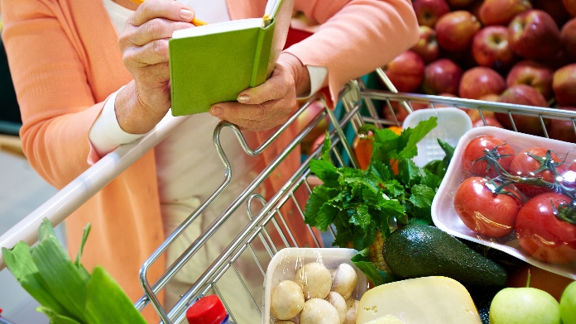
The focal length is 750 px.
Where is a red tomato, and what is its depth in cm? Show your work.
Pixel: (486, 207)
Edges: (456, 190), (513, 224)
Size in pixels = √((513 - 456)² + (224 - 190)²) = 66 px
Physical size ≈ 7.3 cm
Distance = focal length · physical size / size in pixels = 750 · 7.3 / 66 = 83.0 cm
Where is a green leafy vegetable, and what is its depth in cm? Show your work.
Pixel: (374, 193)
Edges: (334, 243), (437, 124)
Size in pixels = √((437 - 334)² + (243 - 124)²) = 157 px
Physical size ≈ 18.8 cm
Distance = focal length · physical size / size in pixels = 750 · 18.8 / 157 = 89.8 cm
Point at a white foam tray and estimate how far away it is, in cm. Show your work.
Pixel: (442, 131)
Edges: (412, 159), (463, 111)
Size in pixels = √((463 - 412)² + (159 - 111)²) = 70 px
Physical size ≈ 9.8 cm
Distance = focal length · physical size / size in pixels = 750 · 9.8 / 70 = 105.0 cm
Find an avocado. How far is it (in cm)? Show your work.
Pixel: (439, 258)
Edges: (386, 241), (506, 278)
Size in pixels = √((506 - 386)² + (278 - 241)²) = 126 px
Physical size ≈ 13.8 cm
Distance = focal length · physical size / size in pixels = 750 · 13.8 / 126 = 82.1 cm
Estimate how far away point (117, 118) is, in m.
0.881
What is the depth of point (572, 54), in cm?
138.2
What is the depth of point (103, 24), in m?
0.978
